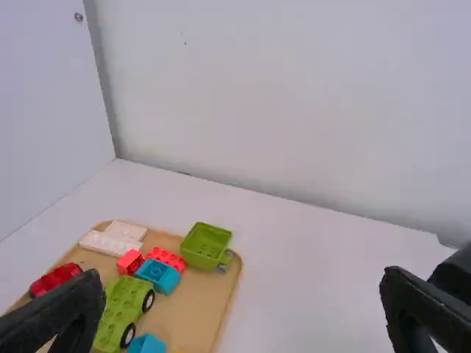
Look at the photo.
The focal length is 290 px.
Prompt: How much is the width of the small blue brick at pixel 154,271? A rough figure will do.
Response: 3 centimetres

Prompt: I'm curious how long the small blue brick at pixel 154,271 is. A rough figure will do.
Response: 6 centimetres

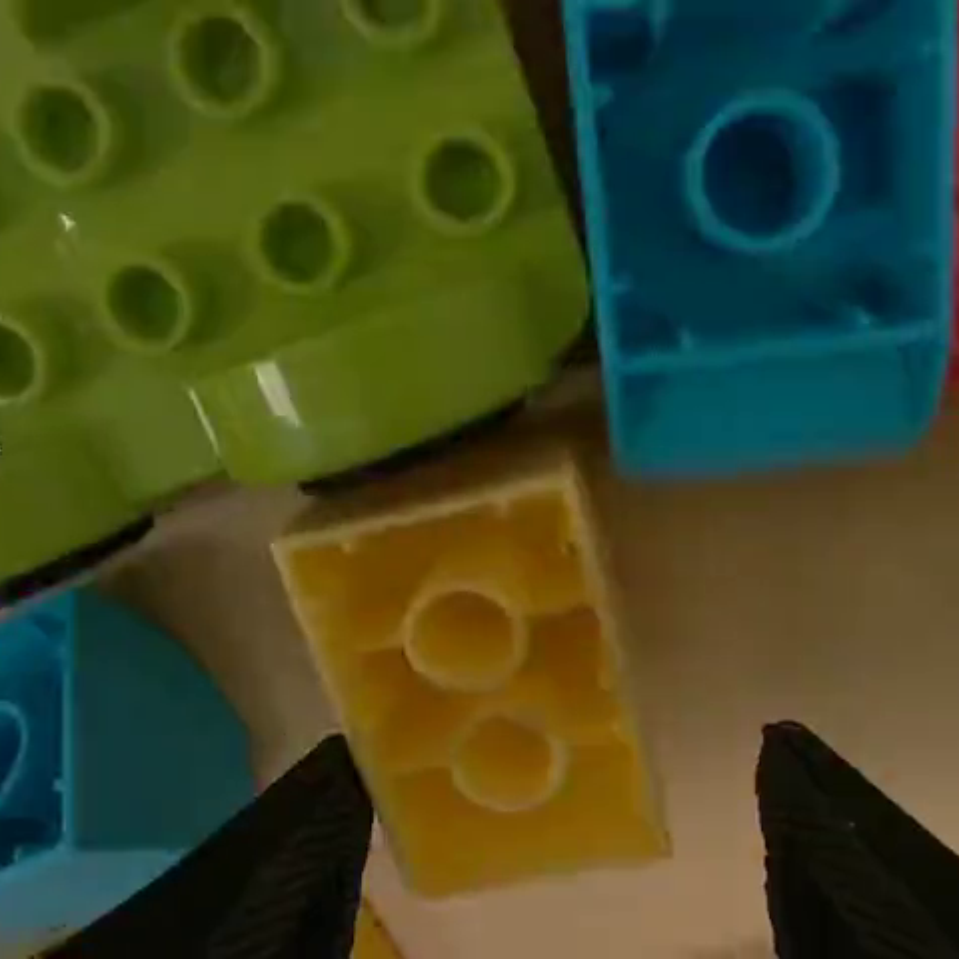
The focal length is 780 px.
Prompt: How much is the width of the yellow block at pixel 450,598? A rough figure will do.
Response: 3 centimetres

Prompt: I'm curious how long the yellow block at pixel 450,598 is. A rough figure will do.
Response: 5 centimetres

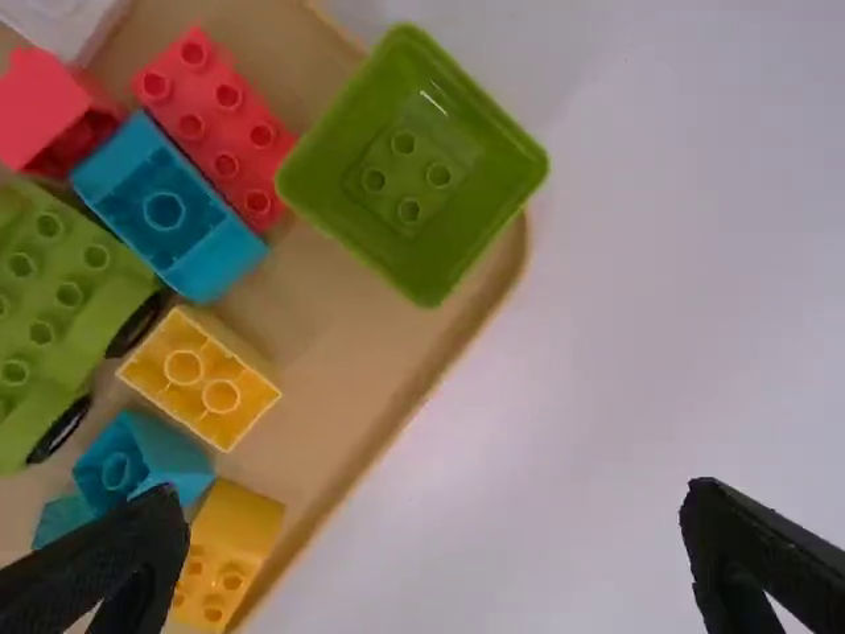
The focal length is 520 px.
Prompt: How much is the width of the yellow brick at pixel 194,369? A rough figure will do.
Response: 5 centimetres

